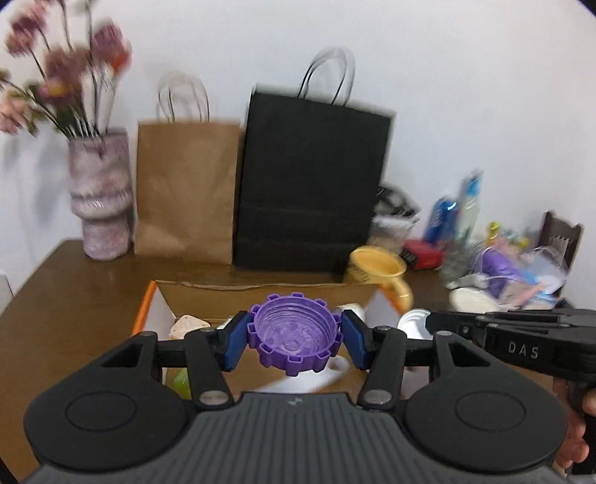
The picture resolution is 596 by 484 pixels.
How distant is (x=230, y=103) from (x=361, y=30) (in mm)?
322

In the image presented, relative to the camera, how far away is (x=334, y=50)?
0.459 m

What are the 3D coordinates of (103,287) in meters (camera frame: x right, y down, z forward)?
(-0.332, 0.068, 0.391)

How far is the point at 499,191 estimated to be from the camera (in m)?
0.705

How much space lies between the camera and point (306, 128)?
432 mm

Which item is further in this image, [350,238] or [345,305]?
[350,238]

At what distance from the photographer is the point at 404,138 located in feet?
1.899

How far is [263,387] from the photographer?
0.296 metres

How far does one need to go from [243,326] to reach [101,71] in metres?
0.427

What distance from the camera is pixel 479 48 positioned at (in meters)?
0.477

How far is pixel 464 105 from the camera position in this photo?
55.6 centimetres

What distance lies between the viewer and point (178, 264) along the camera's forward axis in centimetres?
49.8

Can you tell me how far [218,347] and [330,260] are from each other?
0.457 m

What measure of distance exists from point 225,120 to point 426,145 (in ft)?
1.537

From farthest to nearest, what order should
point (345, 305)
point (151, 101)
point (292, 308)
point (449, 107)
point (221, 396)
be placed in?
point (449, 107)
point (151, 101)
point (345, 305)
point (292, 308)
point (221, 396)

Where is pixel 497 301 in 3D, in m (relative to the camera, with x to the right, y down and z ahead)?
(0.442, 0.118, 0.490)

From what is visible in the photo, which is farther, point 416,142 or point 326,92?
point 416,142
